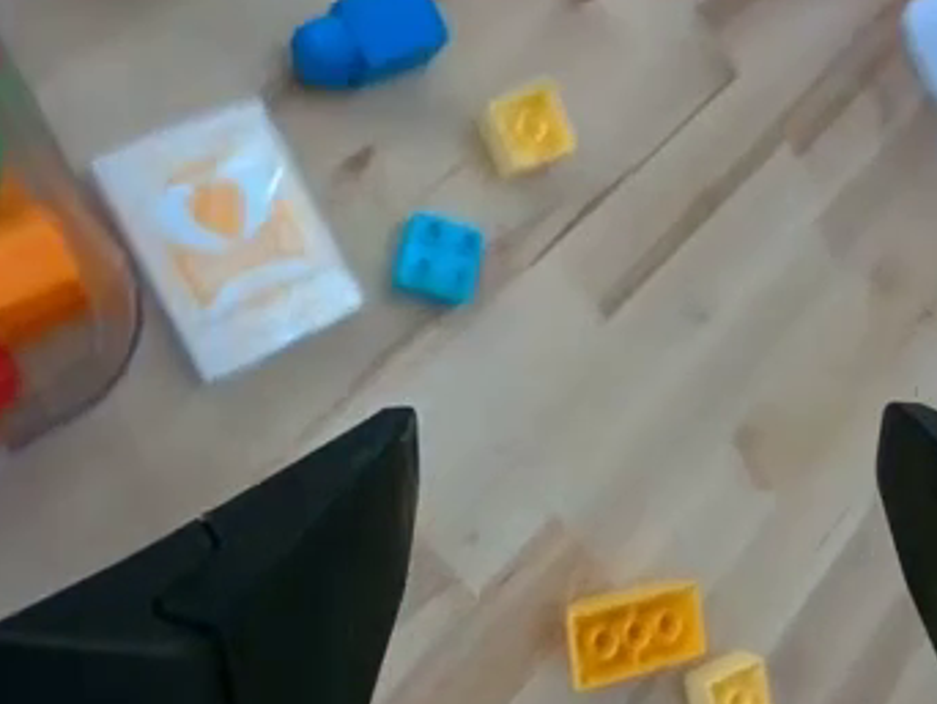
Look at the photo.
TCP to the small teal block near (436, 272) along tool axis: 24.8 centimeters
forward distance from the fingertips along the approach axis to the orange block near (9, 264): 14.7 centimeters
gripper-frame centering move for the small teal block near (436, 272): 6.8 centimeters to the left, 6.4 centimeters down
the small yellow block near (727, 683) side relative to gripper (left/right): Right
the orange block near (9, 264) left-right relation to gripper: Left
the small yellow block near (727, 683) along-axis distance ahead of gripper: 22.1 centimeters
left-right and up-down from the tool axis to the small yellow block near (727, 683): 5.9 centimeters to the right, 25.3 centimeters down
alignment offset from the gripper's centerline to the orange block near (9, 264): 17.6 centimeters to the left, 2.7 centimeters down
